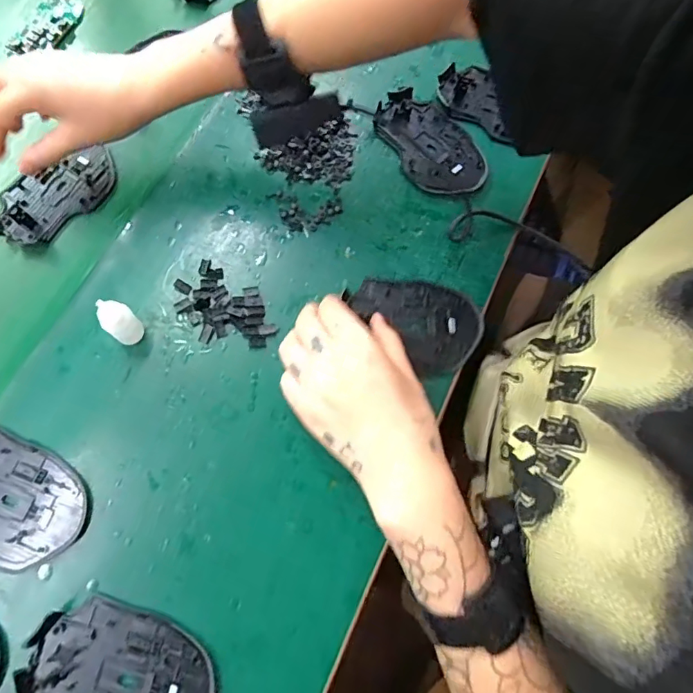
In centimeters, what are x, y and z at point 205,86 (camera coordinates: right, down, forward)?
(-9.8, -18.1, 30.5)

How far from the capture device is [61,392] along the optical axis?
35.2 centimetres

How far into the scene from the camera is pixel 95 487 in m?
0.343

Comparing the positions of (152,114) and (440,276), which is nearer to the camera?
(152,114)

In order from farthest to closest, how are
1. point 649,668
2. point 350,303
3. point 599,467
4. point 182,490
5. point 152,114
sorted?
point 350,303 → point 182,490 → point 152,114 → point 599,467 → point 649,668

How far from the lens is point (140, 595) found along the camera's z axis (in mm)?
336

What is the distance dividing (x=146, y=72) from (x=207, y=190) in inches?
4.37

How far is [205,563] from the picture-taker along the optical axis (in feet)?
1.141

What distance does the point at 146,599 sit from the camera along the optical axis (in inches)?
13.26

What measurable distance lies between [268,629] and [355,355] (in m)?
0.191

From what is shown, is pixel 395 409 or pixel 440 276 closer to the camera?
pixel 395 409

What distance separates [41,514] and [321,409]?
0.208 meters

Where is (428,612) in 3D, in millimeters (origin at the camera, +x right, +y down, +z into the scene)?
(46, 159, 331)

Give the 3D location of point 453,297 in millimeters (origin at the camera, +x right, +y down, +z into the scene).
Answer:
(85, -43, 411)

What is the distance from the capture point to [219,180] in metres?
0.406

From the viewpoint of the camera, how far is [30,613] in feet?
1.047

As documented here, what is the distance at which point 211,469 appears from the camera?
1.183 ft

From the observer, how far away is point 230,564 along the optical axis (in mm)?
351

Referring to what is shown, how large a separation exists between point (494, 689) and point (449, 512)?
98mm

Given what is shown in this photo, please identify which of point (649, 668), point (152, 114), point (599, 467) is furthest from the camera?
point (152, 114)

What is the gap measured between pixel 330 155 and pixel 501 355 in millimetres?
245

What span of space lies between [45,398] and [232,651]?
217mm
